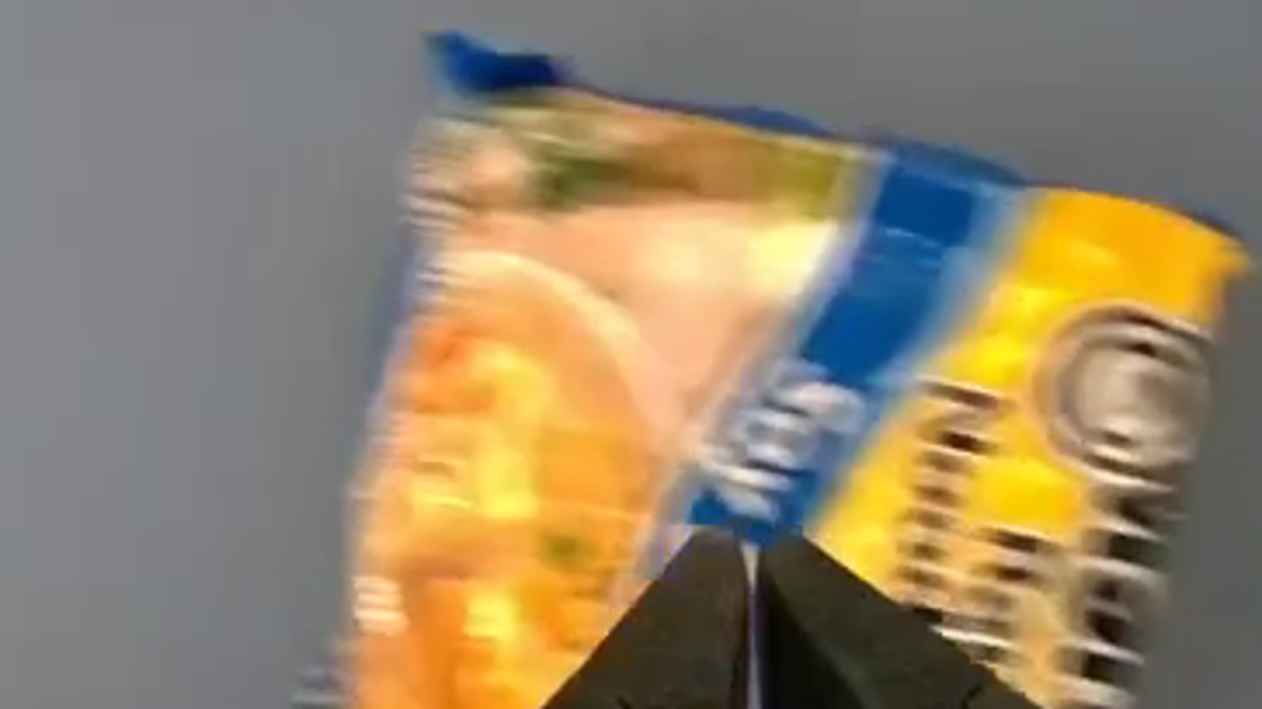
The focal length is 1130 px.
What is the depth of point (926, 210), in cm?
13.8
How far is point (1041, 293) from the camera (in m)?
0.14
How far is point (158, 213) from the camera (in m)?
0.17
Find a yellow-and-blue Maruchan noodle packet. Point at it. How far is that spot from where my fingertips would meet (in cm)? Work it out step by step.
Where the fingertips would meet: at (751, 579), depth: about 11.0 cm
Yellow-and-blue Maruchan noodle packet: at (770, 324), depth: about 13.7 cm
Ahead = object depth - fingertip depth = 13.7 - 11.0 = 2.7 cm
Right of the fingertips: about 0.5 cm
Down from the fingertips: about -2.6 cm
Distance = sqrt(ahead^2 + right^2 + down^2) = sqrt(2.7^2 + 0.5^2 + (-2.6)^2) = 3.8 cm
